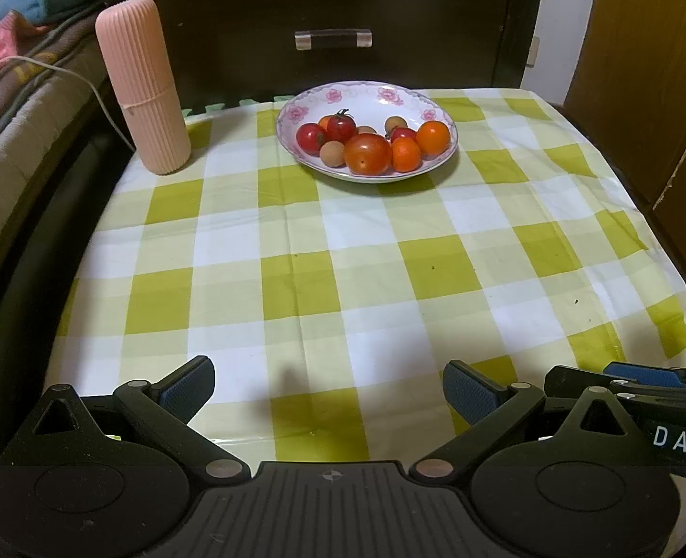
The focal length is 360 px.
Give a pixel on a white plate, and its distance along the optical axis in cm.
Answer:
(364,101), 39.0 cm

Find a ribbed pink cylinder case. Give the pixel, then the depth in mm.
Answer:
[142,85], 247 mm

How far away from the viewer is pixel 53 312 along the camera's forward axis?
230 millimetres

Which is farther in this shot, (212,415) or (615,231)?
(615,231)

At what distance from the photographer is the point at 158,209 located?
0.310 metres

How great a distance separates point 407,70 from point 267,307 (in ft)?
1.195

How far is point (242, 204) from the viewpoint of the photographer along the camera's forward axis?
12.36 inches

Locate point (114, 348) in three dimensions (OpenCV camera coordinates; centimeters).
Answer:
(-17.2, 5.2, 22.6)

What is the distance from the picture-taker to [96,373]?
0.213 m

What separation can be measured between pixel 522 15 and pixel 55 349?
0.635 m

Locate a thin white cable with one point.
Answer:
(94, 91)

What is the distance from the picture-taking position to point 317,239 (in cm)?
29.3

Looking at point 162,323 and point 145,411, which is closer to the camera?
point 145,411

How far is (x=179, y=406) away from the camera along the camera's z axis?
10.7 cm

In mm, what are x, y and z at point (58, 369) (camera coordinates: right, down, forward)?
(-223, 71, 209)

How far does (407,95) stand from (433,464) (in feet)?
1.335

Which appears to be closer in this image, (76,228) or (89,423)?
(89,423)

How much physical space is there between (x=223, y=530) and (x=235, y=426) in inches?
6.94

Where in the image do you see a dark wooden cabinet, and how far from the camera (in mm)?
(333, 14), 339 mm

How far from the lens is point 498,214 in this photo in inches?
12.28

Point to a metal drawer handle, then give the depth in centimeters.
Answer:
[333, 39], 35.3 centimeters

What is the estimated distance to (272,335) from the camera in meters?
0.243

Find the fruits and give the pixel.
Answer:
[371, 143]
